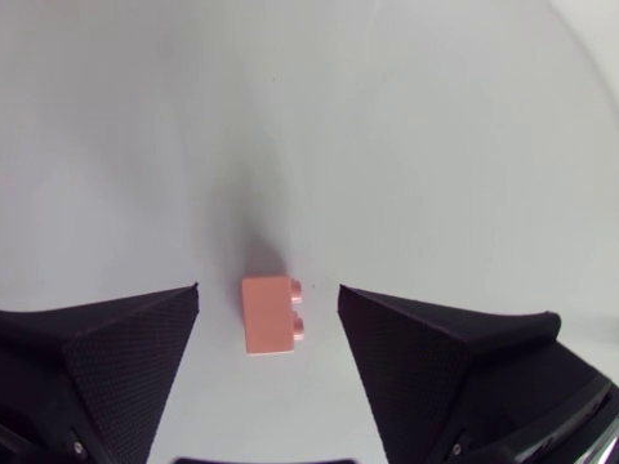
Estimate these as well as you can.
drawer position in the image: Drawer not visible.
sensor-to-point (279,311) distance: 112 mm.
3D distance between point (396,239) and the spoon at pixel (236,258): Not in frame.
measured depth of point (375,50): 164 mm.
